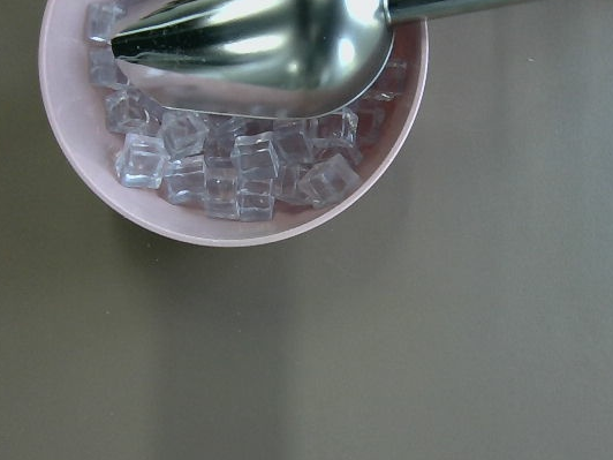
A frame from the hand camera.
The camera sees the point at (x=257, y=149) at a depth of 31.0 centimeters.
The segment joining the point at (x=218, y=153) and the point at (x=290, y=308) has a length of 11.7 centimeters.
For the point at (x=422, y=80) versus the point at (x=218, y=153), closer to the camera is the point at (x=422, y=80).
